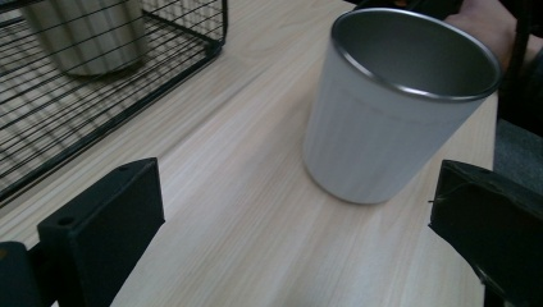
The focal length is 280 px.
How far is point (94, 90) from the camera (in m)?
0.246
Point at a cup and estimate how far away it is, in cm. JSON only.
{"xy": [391, 109], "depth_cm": 13.1}
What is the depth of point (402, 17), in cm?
16.7
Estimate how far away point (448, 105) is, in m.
0.124
